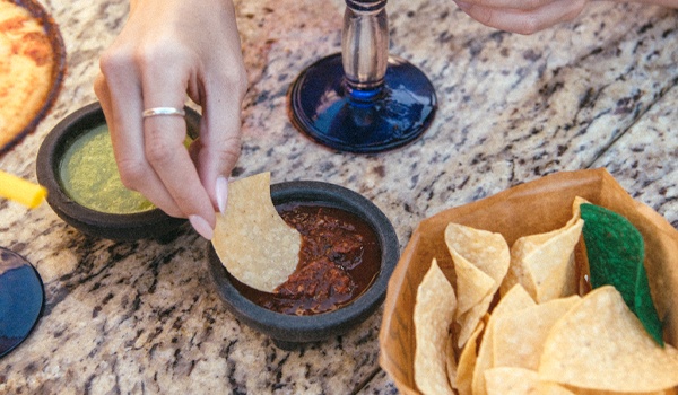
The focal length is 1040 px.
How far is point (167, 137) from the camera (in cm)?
52.1
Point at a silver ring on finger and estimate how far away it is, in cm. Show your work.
Pixel: (163, 112)
Endpoints: (141, 113), (185, 112)
Size in pixels = sqrt((185 - 141)^2 + (113 - 112)^2) = 44 px
Real size ≈ 2.2 cm
Distance from the camera = focal length * real size / size in pixels = 1040 * 2.2 / 44 = 52.0 cm
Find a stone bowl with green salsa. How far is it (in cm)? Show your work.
Pixel: (98, 181)
Endpoints: (51, 131), (154, 237)
Size in pixels = sqrt((154 - 51)^2 + (237 - 131)^2) = 148 px
Real size ≈ 8.6 cm
Distance from the camera = focal length * real size / size in pixels = 1040 * 8.6 / 148 = 60.4 cm
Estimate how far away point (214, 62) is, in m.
0.559
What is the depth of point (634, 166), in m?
0.650
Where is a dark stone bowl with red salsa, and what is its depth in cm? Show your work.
Pixel: (322, 266)
Endpoints: (259, 330), (374, 205)
Size in pixels = sqrt((374 - 259)^2 + (330 - 205)^2) = 170 px
Real size ≈ 9.0 cm
Distance from the camera = focal length * real size / size in pixels = 1040 * 9.0 / 170 = 55.1 cm
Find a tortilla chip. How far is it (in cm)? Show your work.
Pixel: (476, 272)
Endpoints: (461, 347), (478, 229)
Size in pixels = sqrt((478 - 461)^2 + (347 - 229)^2) = 119 px
Real size ≈ 5.9 cm
Distance from the camera = focal length * real size / size in pixels = 1040 * 5.9 / 119 = 51.6 cm
